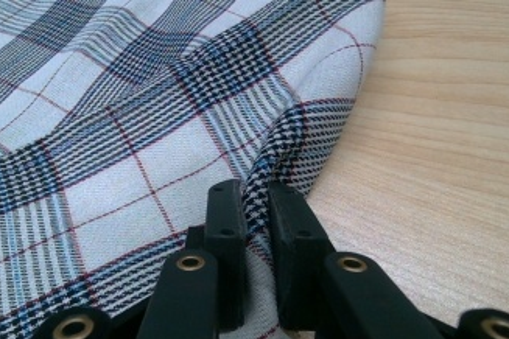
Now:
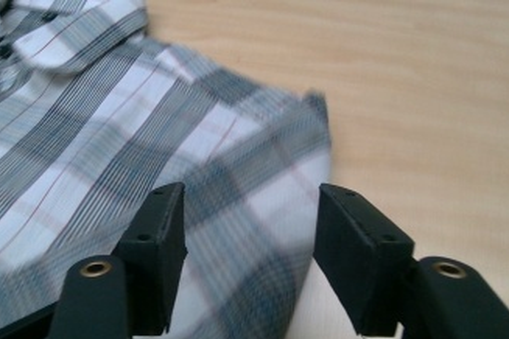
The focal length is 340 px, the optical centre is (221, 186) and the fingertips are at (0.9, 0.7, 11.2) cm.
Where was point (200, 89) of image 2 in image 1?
out of view
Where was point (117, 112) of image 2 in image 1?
[134, 0]
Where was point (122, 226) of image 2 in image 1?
[138, 104]
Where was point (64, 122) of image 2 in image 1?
[75, 9]
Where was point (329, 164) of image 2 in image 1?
[380, 11]
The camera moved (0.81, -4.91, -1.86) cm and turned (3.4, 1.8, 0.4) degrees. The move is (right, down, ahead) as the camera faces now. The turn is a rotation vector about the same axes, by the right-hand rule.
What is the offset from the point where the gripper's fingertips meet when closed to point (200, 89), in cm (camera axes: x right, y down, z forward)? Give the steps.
Same point in image 1: out of view, so can't triangulate
Depth ~ 22.8 cm
Right of the camera = (x - centre x) * depth / focal length = (200 - 221) * 22.8 / 340 = -1.4 cm
Down from the camera = (y - centre y) * depth / focal length = (89 - 186) * 22.8 / 340 = -6.5 cm
From the fingertips = (right, down, depth) - fingertips = (-1.4, -6.5, 22.8) - (0.9, 0.7, 11.2) = (-2.3, -7.2, 11.6) cm
If I closed now, would that point be between the fingertips? no
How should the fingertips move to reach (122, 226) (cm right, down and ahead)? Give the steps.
Same point in image 1: (138, 104)
Lens distortion: small
With the camera's turn undone = (138, 104) rotated by (-3.4, -1.8, -0.4) degrees = (127, 125)
Disparity in y = 125 - 226 = -101 px
Pixels from centre = 125 - 186 = -61 px
Depth = (focal length * move down - pixels from centre * move ahead) / disparity = (340 * (-4.91) - (-61) * (-1.86)) / (-101) = (-1669.4 - 113.46) / (-101) = -1782.86 / (-101) = 17.7 cm
Right of the camera = (x - centre x) * depth / focal length = (122 - 221) * 17.7 / 340 = -5.2 cm
Down from the camera = (y - centre y) * depth / focal length = (226 - 186) * 17.7 / 340 = 2.1 cm
From the fingertips = (right, down, depth) - fingertips = (-5.2, 2.1, 17.7) - (0.9, 0.7, 11.2) = (-6.1, 1.4, 6.5) cm
If I closed now, would that point be between the fingertips? no
